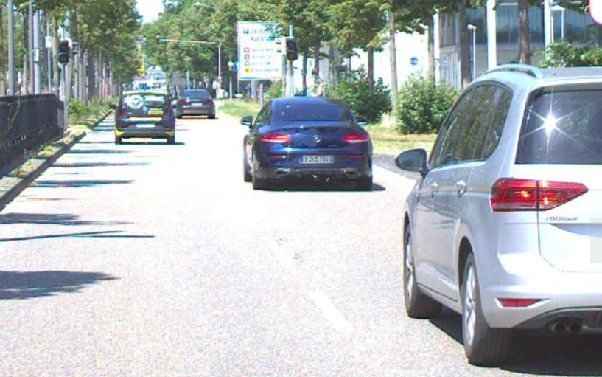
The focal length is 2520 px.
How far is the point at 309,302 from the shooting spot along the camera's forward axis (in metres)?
18.4

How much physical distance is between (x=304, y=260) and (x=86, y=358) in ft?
27.8

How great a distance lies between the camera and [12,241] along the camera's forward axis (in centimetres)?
2553

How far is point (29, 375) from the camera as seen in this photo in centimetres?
1364

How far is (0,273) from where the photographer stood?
21005 millimetres

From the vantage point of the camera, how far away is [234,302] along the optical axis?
18258mm

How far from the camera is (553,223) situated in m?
12.8

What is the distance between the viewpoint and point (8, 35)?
4779cm

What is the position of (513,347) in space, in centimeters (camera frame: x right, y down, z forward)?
(109, 81, 1308)

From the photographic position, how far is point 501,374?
13338mm

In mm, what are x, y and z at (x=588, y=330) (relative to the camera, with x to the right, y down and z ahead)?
(1422, 700, 12648)

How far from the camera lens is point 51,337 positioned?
1575 cm

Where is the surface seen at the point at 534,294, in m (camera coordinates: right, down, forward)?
(1.17, 0.53, 12.80)

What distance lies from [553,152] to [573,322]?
850 millimetres

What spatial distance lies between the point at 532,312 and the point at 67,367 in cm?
285

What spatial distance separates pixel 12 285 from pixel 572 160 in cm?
803

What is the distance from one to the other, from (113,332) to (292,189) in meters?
21.0
